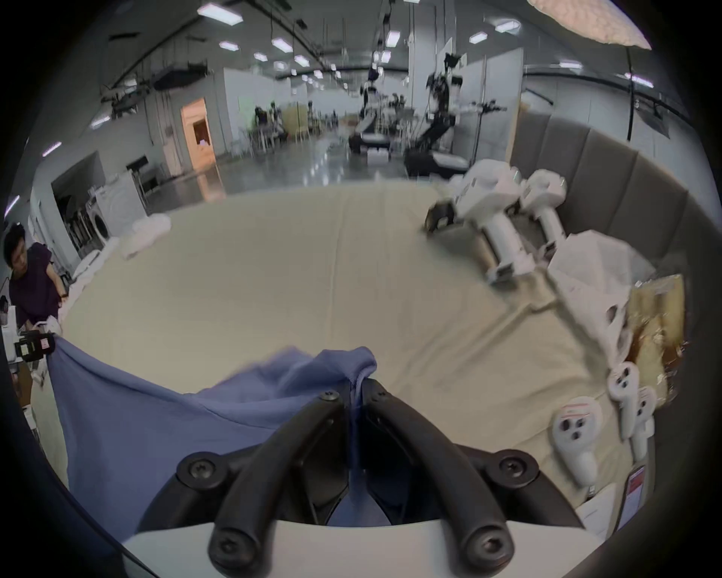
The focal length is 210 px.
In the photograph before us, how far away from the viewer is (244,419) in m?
0.17

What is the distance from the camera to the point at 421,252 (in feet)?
1.27

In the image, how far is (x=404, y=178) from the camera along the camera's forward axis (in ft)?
7.27

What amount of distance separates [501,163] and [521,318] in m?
0.26

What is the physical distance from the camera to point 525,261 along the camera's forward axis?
0.28m

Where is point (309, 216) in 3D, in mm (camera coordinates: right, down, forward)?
(-127, -180, 497)

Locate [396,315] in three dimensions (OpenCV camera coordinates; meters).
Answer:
(0.048, 0.035, 0.287)

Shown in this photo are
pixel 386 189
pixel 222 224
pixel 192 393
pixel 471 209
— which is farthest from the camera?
pixel 386 189

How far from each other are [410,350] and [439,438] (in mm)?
197

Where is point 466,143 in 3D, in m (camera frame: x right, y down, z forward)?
(1.626, -2.260, 2.536)

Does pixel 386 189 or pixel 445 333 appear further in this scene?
pixel 386 189

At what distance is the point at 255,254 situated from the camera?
1.290ft

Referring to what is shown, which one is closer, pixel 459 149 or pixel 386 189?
pixel 386 189

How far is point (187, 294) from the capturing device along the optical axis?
1.039ft

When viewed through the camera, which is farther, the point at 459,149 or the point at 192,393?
the point at 459,149

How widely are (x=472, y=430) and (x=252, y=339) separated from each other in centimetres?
29.0

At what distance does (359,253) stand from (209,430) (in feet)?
1.15

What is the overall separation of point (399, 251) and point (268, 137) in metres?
6.21

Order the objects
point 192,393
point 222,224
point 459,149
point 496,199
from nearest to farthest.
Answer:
point 192,393 → point 496,199 → point 222,224 → point 459,149

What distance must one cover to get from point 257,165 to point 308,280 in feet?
14.09

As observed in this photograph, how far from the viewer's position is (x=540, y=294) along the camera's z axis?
0.29 m

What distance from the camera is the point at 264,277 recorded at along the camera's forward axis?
0.34 meters

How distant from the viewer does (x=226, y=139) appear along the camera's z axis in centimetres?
442.3
